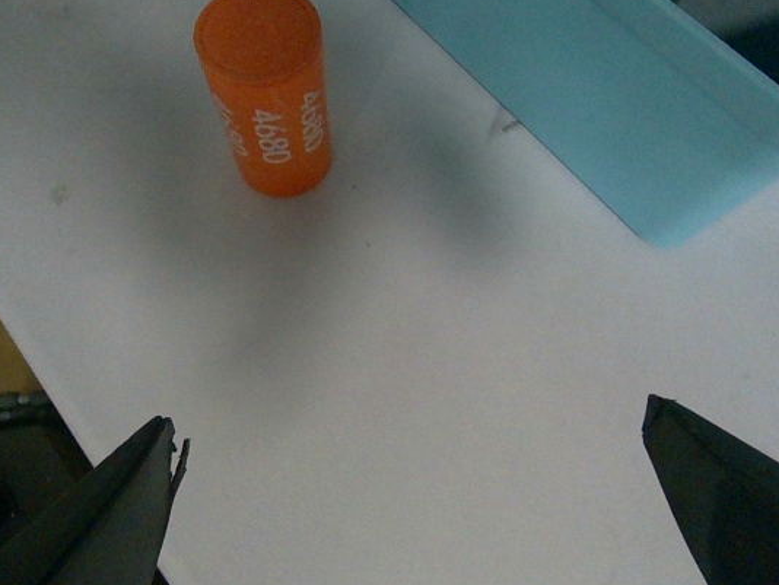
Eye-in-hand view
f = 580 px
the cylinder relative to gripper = 0.033 m left, 0.030 m up, 0.134 m forward
